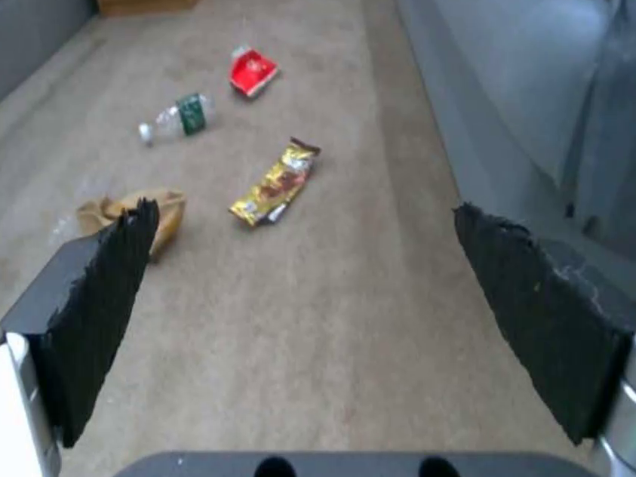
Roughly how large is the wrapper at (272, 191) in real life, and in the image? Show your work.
Actual size ≈ 20.0 cm
Opposite edges: (245, 223), (314, 145)
Size in the image = √((314 − 245)² + (223 − 145)²) = 104 px
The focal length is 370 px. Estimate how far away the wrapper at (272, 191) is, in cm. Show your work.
Depth = focal length × actual size / size in the image = 370 × 20.0 / 104 = 71.2 cm
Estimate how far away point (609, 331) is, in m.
0.073
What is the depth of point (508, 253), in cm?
9.9
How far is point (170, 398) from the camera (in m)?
0.474
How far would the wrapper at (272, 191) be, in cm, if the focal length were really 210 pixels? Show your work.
Depth = focal length × actual size / size in the image = 210 × 20.0 / 104 = 40.4 cm
